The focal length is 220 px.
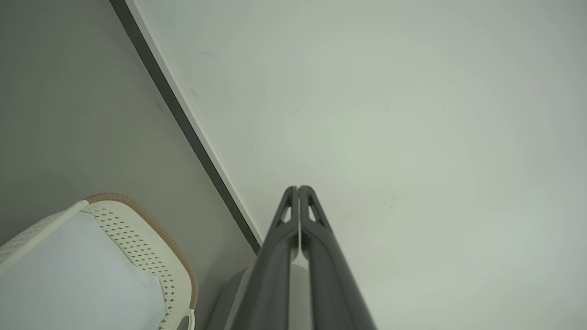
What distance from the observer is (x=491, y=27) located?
0.48 m

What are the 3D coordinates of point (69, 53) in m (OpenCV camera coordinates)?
(-0.467, -0.251, 0.437)

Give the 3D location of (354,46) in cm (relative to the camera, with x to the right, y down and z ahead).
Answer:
(14.6, -31.1, 53.8)

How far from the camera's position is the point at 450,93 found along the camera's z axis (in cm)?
56.3

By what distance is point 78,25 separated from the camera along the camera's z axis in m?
0.46

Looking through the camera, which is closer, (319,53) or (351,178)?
(319,53)

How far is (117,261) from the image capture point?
0.42 metres

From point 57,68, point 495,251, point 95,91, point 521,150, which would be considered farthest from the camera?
point 495,251

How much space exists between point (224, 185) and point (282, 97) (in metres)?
0.39

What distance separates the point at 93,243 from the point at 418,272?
3.588 feet

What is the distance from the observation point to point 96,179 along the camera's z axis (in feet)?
1.49

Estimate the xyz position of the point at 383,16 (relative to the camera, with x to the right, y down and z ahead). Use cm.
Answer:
(20.2, -35.9, 49.8)

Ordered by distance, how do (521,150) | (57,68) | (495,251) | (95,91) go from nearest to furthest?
(57,68) → (95,91) → (521,150) → (495,251)

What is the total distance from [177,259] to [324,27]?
0.61 meters

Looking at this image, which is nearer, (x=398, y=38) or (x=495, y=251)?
(x=398, y=38)

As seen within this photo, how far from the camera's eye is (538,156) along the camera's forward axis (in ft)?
2.01

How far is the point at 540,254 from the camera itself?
2.635 feet

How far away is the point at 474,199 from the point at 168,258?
89.2cm

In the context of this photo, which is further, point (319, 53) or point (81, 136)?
point (319, 53)

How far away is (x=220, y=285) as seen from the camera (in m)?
0.76

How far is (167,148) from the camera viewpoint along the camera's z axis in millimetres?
654

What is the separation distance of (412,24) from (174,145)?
0.71m

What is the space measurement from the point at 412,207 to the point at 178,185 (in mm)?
765
